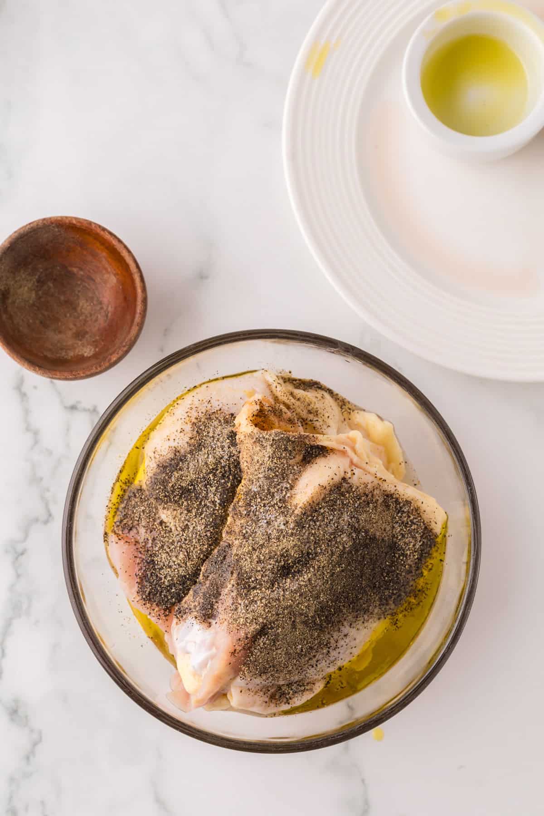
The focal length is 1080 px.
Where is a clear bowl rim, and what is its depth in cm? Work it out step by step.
Pixel: (72, 567)
Edge pixels: (199, 342), (336, 743)
Size in the image = √((336 − 199)² + (743 − 342)²) = 424 px
Physical size ≈ 22.2 cm
Distance from the camera = focal length × physical size / size in the image = 1080 × 22.2 / 424 = 56.5 cm
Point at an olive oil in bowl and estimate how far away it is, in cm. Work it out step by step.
Pixel: (475, 85)
Edge pixels: (426, 60), (525, 111)
Size in the image = √((525 − 426)² + (111 − 60)²) = 111 px
Physical size ≈ 6.1 cm
Distance from the camera = focal length × physical size / size in the image = 1080 × 6.1 / 111 = 59.4 cm
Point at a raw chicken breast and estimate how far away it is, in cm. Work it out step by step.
Pixel: (302, 554)
Edge pixels: (233, 706), (363, 412)
Size in the image = √((363 − 233)² + (706 − 412)²) = 321 px
Physical size ≈ 15.2 cm
Distance from the camera = focal length × physical size / size in the image = 1080 × 15.2 / 321 = 51.1 cm
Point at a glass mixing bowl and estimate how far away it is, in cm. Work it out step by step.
Pixel: (125, 628)
Edge pixels: (85, 637), (451, 435)
Size in the image = √((451 − 85)² + (637 − 435)²) = 418 px
Physical size ≈ 22.0 cm
Distance from the camera = focal length × physical size / size in the image = 1080 × 22.0 / 418 = 56.8 cm
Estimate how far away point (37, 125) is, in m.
0.622
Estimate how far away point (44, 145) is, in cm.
62.1
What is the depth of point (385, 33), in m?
0.583
